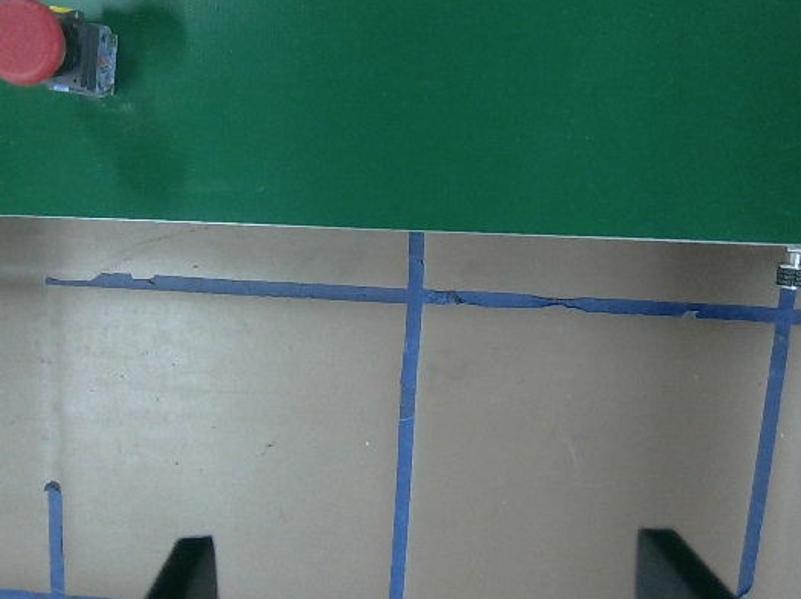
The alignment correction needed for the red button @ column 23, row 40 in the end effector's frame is 17.4 cm left and 15.7 cm up.
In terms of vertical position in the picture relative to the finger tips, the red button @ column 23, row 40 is further up.
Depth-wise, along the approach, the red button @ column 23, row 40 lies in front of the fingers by 18.8 cm.
